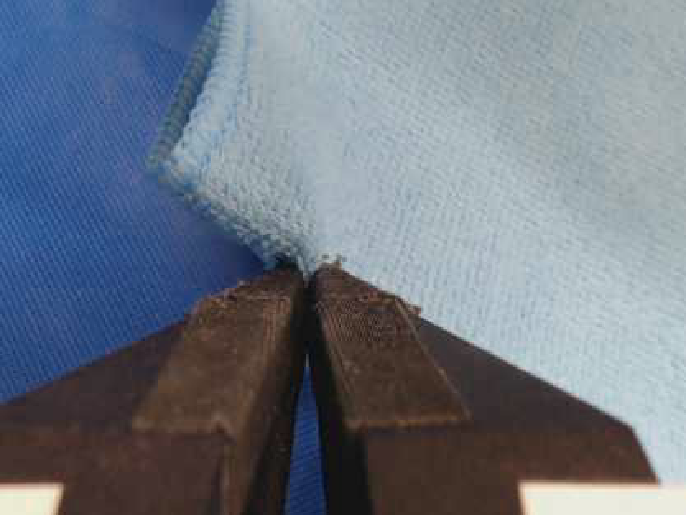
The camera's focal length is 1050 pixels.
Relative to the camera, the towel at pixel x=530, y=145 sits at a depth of 9.0 in.
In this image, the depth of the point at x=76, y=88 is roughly 9.5 in.
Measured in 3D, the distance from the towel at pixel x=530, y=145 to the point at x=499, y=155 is 0.3 in.
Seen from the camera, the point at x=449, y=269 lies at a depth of 8.3 in.
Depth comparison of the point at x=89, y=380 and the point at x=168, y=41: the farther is the point at x=168, y=41.
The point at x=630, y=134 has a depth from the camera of 9.2 in.
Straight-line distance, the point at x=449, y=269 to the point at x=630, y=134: 2.2 in.
